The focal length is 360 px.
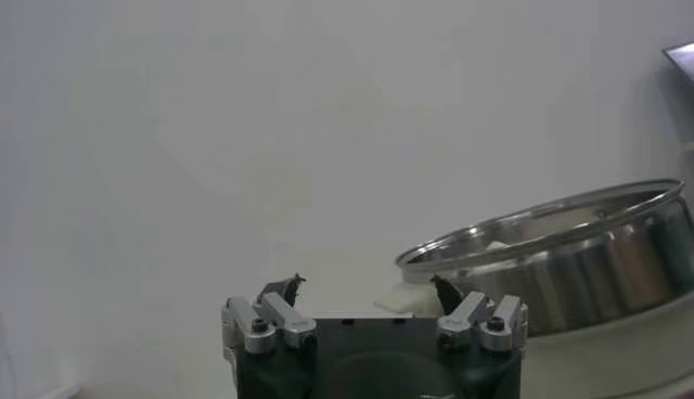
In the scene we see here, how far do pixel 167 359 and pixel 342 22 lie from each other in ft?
2.520

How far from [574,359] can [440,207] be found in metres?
0.542

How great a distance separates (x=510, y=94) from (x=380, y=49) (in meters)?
0.335

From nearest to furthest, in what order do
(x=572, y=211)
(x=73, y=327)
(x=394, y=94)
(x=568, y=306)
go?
1. (x=568, y=306)
2. (x=572, y=211)
3. (x=73, y=327)
4. (x=394, y=94)

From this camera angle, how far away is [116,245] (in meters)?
0.639

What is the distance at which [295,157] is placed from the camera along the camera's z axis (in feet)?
2.406

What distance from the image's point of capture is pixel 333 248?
2.389 ft

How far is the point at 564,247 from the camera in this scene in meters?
0.255

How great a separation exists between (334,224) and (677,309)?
551 millimetres

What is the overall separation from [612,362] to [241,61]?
2.459ft

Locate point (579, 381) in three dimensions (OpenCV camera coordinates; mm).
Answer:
(166, 130, 254)

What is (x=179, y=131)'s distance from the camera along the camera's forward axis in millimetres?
686

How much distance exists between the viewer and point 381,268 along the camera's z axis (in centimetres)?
74.3

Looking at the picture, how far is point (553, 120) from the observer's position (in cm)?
87.2

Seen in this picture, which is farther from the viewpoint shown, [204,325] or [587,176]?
[587,176]

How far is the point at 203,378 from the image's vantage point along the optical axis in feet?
2.137

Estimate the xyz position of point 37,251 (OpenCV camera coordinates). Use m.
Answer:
(-0.539, 0.086, 0.611)

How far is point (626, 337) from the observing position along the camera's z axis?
0.814 feet

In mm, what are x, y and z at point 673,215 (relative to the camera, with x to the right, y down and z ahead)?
(242, 11, 263)

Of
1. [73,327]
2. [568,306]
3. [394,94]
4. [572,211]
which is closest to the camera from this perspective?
[568,306]

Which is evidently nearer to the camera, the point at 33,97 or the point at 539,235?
the point at 539,235

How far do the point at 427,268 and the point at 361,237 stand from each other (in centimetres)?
42.8

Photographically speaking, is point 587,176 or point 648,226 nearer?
point 648,226
